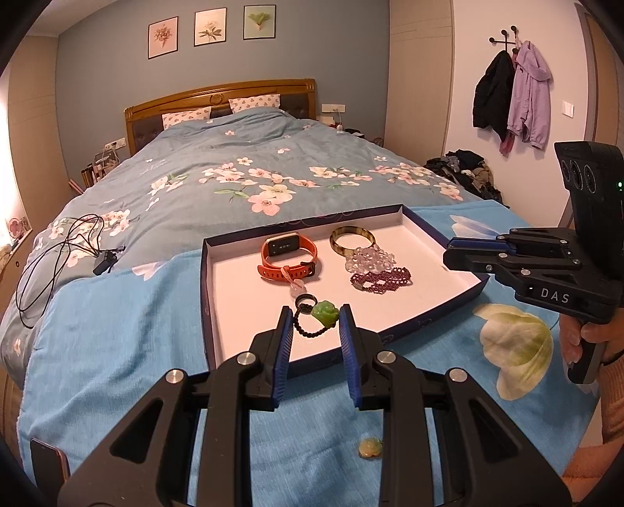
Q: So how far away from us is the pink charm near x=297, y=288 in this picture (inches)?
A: Maybe 9.6 inches.
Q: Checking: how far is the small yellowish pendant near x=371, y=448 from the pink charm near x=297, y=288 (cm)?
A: Best guess: 16.8 centimeters.
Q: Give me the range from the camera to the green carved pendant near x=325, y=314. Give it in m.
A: Estimated at 0.125 meters.
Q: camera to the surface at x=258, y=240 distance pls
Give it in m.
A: About 0.304 meters from the camera.
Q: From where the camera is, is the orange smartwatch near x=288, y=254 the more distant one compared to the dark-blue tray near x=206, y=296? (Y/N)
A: Y
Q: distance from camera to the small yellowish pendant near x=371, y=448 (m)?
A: That's 0.121 meters.
